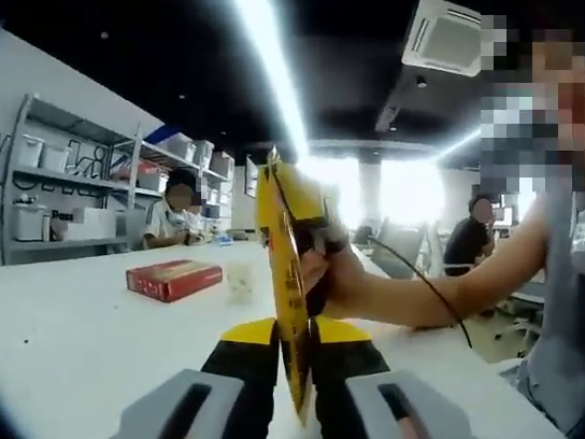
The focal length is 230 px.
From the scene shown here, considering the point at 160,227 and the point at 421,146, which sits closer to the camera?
the point at 160,227

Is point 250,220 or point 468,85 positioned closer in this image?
point 468,85

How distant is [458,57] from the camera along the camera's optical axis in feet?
4.353

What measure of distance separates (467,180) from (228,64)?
537.8 cm

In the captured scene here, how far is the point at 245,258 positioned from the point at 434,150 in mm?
4669

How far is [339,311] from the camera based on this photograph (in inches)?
10.77

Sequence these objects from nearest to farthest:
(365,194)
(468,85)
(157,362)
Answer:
(157,362) < (468,85) < (365,194)

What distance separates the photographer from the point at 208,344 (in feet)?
0.916

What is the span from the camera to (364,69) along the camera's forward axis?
2252 millimetres

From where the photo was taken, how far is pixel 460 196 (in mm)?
4170

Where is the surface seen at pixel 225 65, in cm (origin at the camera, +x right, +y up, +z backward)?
(-83.6, 184.5, -219.5)

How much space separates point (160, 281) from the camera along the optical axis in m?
0.422

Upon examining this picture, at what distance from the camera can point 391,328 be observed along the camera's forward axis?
0.327 metres

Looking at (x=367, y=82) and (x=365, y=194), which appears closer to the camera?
(x=367, y=82)

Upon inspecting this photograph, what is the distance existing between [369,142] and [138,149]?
3998mm

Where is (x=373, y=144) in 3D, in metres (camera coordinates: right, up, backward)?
(1.629, 1.511, -4.217)

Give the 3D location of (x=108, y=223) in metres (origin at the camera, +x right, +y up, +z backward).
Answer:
(-1.923, -0.049, -1.788)

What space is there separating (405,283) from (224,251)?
1175mm

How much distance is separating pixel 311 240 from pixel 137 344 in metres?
0.293

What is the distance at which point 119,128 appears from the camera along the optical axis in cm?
227.3

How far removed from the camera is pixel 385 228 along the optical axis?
4.469 ft

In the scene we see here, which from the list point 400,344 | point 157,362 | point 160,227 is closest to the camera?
point 157,362

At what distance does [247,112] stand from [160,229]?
2.729m
